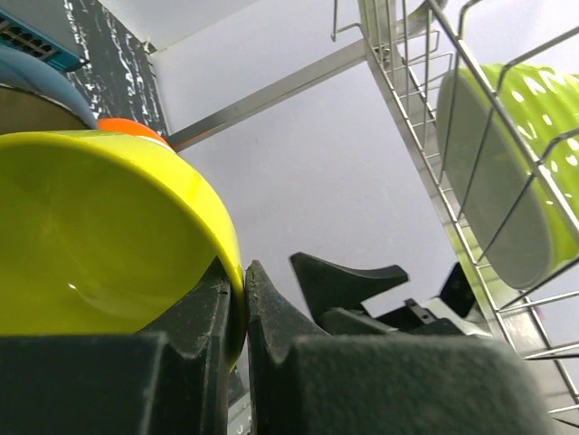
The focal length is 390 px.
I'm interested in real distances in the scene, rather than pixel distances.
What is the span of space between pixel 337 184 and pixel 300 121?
0.145m

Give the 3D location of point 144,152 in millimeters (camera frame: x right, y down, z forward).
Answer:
(-44, -20, 114)

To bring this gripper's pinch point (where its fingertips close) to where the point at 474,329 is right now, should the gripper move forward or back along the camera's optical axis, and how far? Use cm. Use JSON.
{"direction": "forward", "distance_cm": 19.0}

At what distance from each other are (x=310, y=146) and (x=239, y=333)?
670mm

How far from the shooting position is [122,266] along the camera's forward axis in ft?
0.558

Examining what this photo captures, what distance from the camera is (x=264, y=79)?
2.630ft

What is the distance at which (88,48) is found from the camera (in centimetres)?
56.5

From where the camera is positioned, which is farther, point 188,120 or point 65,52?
point 188,120

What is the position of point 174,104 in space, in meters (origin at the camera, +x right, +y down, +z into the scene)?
(-0.254, -0.248, 0.840)

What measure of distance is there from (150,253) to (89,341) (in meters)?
0.144

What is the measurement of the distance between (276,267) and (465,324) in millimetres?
434

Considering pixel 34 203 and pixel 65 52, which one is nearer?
pixel 34 203

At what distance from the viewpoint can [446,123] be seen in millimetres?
198

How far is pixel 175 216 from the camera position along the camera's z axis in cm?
15.7

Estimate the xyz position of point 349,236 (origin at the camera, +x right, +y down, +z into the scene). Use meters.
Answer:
(0.107, 0.033, 0.723)

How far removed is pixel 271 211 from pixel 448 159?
0.559 meters

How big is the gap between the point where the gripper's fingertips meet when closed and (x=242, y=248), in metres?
0.618

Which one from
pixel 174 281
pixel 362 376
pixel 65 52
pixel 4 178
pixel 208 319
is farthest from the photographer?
pixel 65 52

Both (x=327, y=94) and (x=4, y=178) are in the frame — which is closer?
(x=4, y=178)

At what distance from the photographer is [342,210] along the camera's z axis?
73.2cm

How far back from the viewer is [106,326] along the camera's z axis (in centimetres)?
16.3

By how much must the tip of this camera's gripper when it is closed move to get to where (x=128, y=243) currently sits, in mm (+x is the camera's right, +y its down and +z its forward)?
(-52, -8, 18)

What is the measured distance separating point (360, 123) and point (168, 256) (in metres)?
0.638

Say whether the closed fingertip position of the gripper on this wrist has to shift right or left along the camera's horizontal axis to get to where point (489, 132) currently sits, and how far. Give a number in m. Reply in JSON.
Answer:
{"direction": "right", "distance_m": 0.100}

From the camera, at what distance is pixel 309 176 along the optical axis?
753 millimetres

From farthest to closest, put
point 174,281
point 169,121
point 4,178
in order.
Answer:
1. point 169,121
2. point 174,281
3. point 4,178

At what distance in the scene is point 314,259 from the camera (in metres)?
0.354
